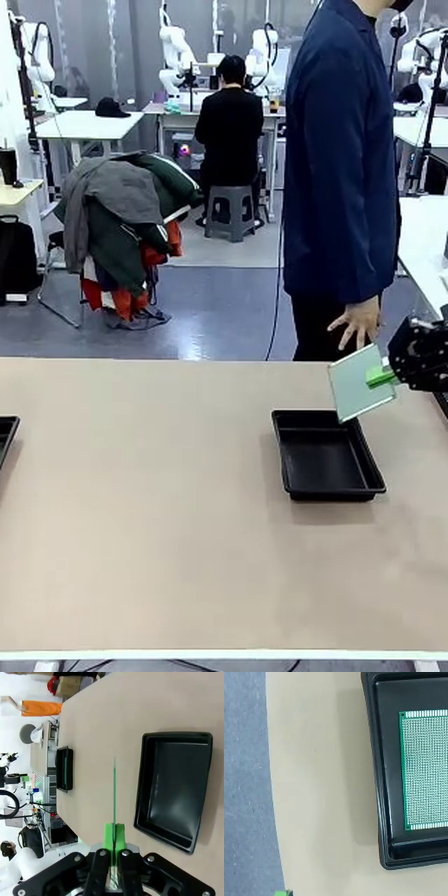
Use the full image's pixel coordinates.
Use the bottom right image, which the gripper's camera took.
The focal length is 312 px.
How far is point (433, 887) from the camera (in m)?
0.345
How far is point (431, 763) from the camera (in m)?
0.298
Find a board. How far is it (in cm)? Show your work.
Position in the image: (440, 769)
Edges: (440, 709), (443, 826)
Apparent size = sqrt((443 - 440)^2 + (826 - 709)^2) = 117 px
Real size: about 11.9 cm
Distance from the camera = focal length * real size / apparent size = 312 * 11.9 / 117 = 31.7 cm
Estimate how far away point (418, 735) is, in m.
0.289
